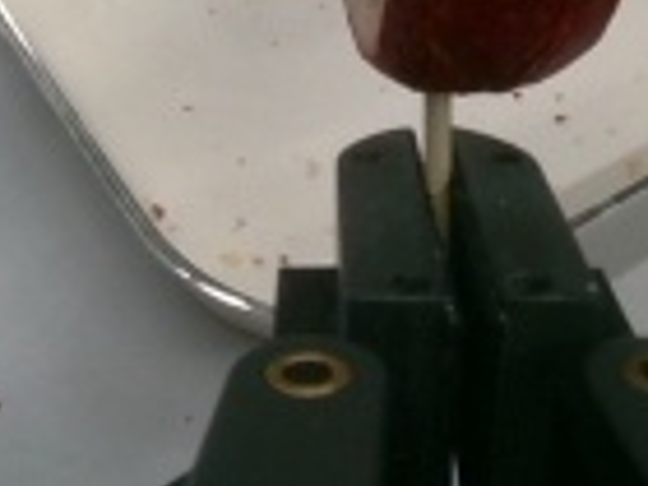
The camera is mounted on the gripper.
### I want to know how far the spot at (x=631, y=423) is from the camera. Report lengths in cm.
6.1 centimeters

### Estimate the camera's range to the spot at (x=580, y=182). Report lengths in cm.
17.4 centimeters

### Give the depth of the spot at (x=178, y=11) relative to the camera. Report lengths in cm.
18.0 centimeters

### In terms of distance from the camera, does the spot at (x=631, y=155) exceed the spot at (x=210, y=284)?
yes

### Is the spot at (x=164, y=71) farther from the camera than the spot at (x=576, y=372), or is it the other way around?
the spot at (x=164, y=71)

